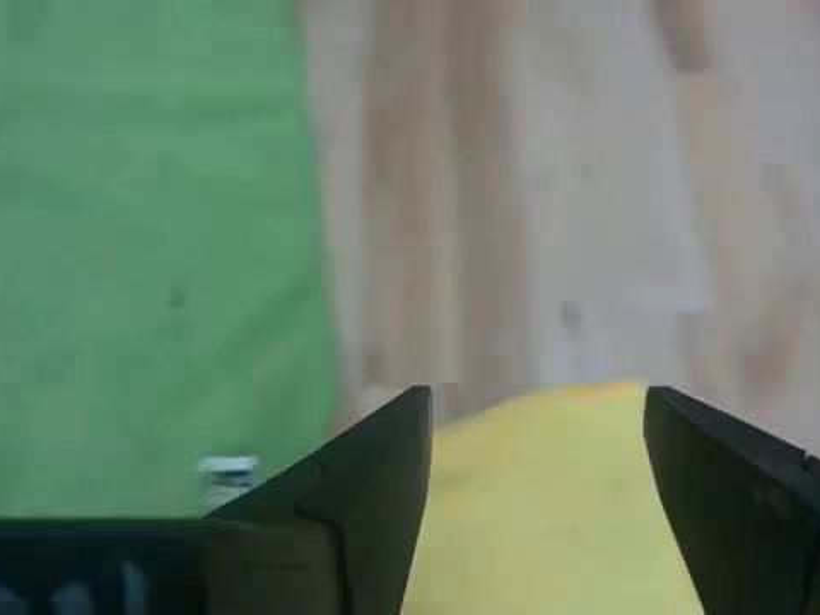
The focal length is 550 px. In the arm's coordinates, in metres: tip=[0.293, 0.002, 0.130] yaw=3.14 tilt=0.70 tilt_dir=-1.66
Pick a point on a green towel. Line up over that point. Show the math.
Green towel: at (137, 351)
Where the gripper would land: (490, 457)
Offset right in the image ≈ -0.162 m
Offset up in the image ≈ 0.046 m
Image right, in the arm's axes = (cos(yaw), sin(yaw)) = (cos(3.14), sin(3.14)) = (-1.000, 0.002)
Image up, in the arm's axes = (-sin(yaw), cos(yaw)) = (-0.002, -1.000)
Move = offset right × image right + offset up × image up = -0.162 × (-1.000, 0.002) + 0.046 × (-0.002, -1.000) = (0.162, -0.046) m
New position = tip + move = (0.293, 0.002) + (0.162, -0.046) = (0.455, -0.044) m
Distance to move = √(0.162² + (-0.046)²) = 0.168 m
Lined up to begin with (within 0.02 m)? 0.168 ≥ 0.02, so no
